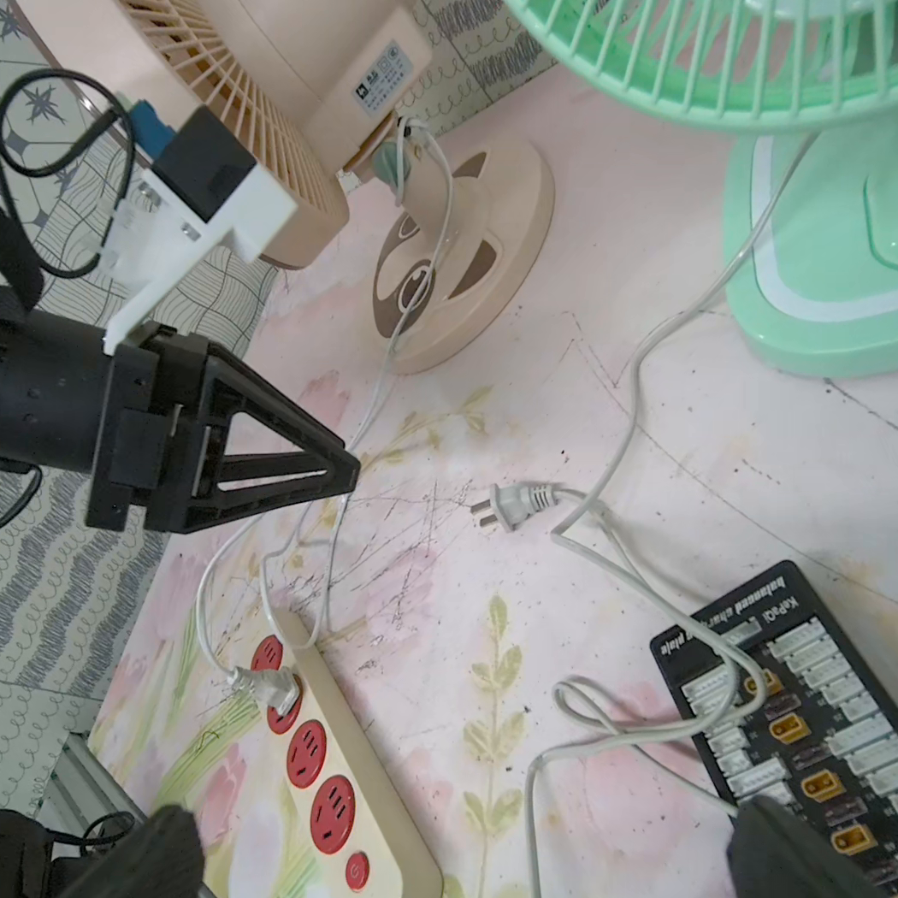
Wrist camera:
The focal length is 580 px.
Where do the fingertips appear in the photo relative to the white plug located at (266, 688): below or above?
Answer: below
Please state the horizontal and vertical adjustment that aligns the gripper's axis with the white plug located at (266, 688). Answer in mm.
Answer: left 127, then down 181
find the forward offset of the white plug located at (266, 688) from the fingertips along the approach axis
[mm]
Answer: 221
